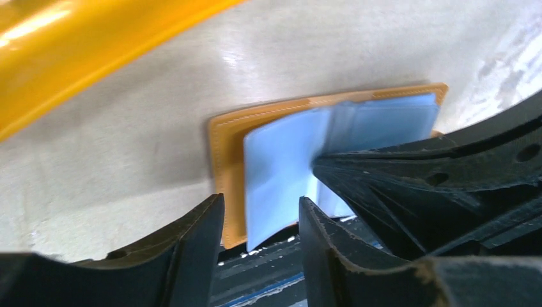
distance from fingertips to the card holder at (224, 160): 31 mm
